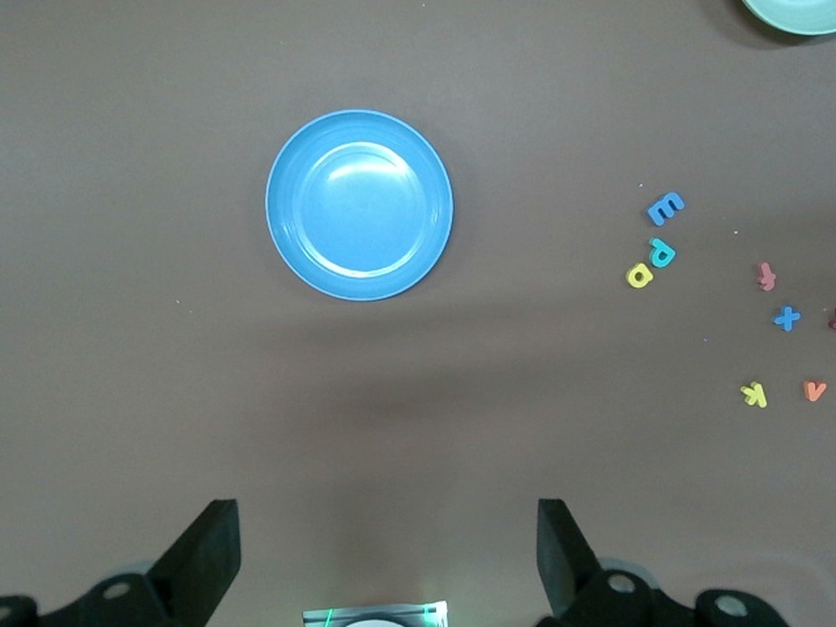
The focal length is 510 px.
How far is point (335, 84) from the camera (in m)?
0.524
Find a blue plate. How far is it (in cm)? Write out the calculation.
Location: (358, 186)
Edges: (291, 137), (426, 272)
Size in pixels = sqrt((426 - 291)^2 + (272 - 137)^2) = 191 px
Physical size: about 19.8 cm
Depth = focal length * physical size / size in pixels = 510 * 19.8 / 191 = 52.9 cm
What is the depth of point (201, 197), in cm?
54.8
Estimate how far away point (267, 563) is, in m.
0.655
